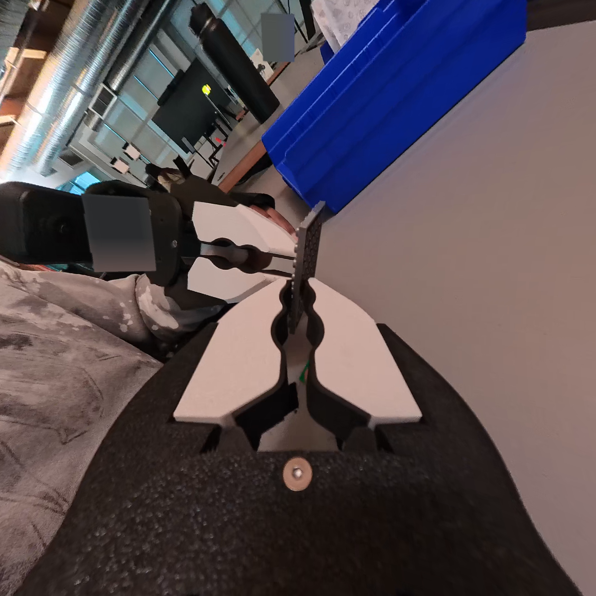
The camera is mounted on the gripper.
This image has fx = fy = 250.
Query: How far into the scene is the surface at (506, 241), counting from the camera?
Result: around 16.9 cm
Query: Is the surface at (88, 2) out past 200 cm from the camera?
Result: yes
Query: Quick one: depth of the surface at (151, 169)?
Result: around 352.4 cm
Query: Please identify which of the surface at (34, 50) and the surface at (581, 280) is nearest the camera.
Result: the surface at (581, 280)
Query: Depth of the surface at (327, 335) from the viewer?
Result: around 8.9 cm
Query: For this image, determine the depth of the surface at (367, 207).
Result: around 29.4 cm
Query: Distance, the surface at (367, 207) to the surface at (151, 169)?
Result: around 423.5 cm
